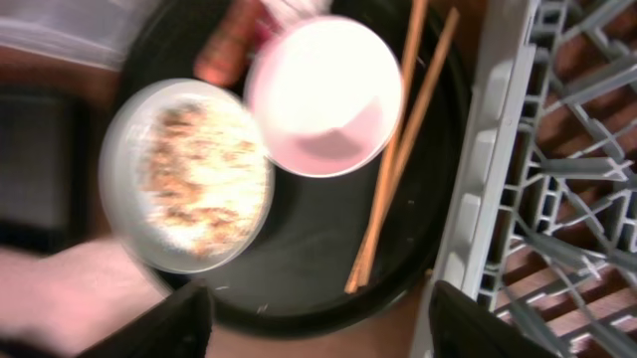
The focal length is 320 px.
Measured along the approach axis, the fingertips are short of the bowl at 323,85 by 229 millimetres.
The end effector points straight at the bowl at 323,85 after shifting 6 millimetres to the right and 26 millimetres up.
